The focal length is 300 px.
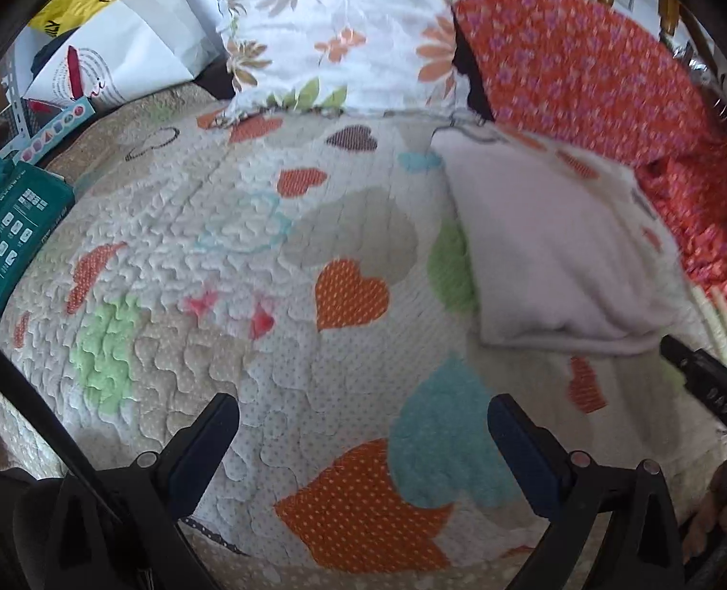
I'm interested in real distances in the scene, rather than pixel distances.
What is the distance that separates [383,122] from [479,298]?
345 mm

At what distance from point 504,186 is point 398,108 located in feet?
0.94

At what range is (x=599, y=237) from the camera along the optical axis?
0.21 metres

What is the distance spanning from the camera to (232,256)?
228 millimetres

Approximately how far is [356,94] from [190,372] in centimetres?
44.4

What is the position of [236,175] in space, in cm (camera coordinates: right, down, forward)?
(-15.2, -14.6, 31.1)

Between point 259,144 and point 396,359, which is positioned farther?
point 259,144

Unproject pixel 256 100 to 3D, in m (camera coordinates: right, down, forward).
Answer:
(-0.177, -0.325, 0.387)

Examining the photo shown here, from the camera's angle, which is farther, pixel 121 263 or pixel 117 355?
pixel 121 263

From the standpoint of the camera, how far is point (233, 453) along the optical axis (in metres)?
0.14

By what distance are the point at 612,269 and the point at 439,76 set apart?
15.38 inches

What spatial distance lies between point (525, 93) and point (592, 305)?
19.95 inches

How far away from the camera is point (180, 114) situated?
1.474 feet

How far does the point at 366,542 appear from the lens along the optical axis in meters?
0.12

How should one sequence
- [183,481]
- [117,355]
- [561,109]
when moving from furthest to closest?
[561,109], [117,355], [183,481]

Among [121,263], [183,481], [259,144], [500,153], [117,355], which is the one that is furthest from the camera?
[259,144]

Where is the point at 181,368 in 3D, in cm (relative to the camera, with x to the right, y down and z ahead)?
(-11.8, 4.7, 16.1)

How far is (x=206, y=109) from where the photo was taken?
0.45 meters

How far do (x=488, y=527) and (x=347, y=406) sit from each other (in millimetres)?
112

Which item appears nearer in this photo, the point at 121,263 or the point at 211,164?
the point at 121,263

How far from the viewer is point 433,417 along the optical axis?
0.15m

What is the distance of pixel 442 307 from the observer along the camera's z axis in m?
0.20

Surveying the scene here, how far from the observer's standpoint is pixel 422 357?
0.584 feet
